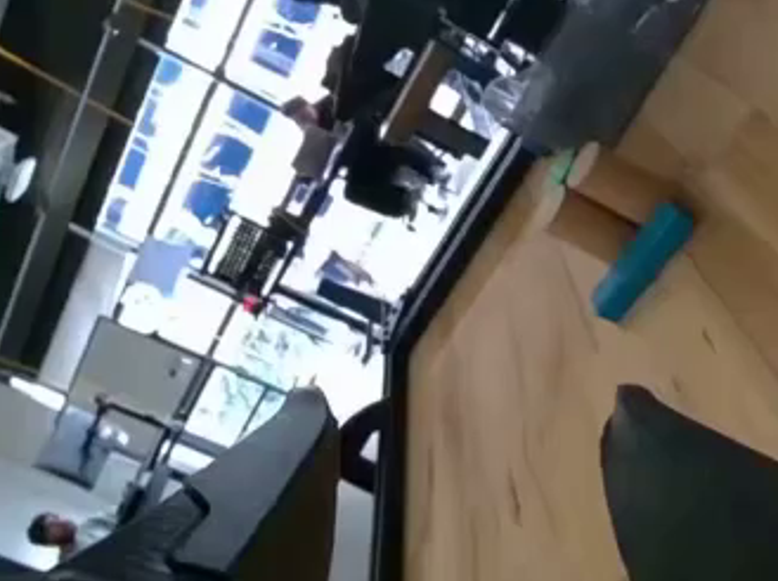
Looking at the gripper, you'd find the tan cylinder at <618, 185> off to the right in this shot.
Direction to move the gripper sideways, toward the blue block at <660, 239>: right.
